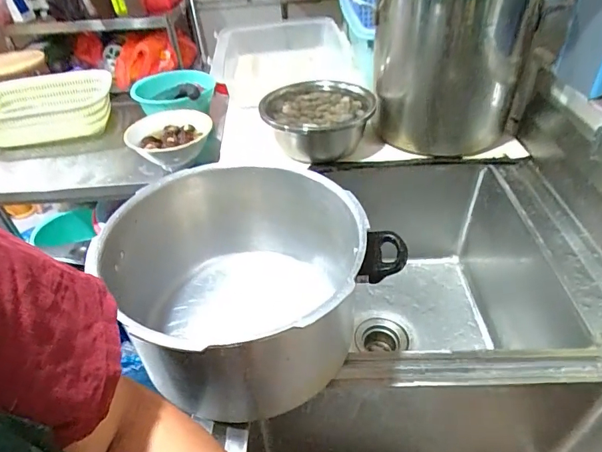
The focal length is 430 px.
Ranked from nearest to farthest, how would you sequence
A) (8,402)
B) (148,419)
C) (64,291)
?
(8,402) → (64,291) → (148,419)

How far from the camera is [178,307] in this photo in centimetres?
61.5

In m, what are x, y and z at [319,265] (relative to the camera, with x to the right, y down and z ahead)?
(0.029, 0.062, 0.652)

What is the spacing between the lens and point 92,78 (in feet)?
4.065

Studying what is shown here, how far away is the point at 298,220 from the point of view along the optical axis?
62.7 cm

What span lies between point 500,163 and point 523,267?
26.0 centimetres

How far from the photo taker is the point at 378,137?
0.924 metres

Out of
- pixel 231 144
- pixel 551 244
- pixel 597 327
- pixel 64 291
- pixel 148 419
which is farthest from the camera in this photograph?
pixel 231 144

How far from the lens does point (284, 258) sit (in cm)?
67.5

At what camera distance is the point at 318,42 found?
1423 mm

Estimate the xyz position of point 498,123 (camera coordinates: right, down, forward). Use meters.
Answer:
(0.401, -0.205, 0.888)

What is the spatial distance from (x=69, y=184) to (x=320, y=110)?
25.18 inches

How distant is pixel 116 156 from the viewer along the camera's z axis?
3.533ft

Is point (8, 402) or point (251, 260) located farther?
point (251, 260)

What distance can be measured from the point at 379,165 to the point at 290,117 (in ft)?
0.676

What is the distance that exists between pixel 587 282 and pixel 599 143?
8.01 inches

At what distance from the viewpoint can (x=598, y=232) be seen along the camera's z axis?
67.6cm

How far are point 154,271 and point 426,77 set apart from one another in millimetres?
650

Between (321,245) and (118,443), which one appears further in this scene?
(321,245)

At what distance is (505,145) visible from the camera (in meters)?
0.901

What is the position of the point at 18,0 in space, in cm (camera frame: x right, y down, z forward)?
(-117.9, -93.3, 184.5)

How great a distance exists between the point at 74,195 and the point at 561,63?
106.3 cm

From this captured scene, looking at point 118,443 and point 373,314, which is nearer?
point 118,443
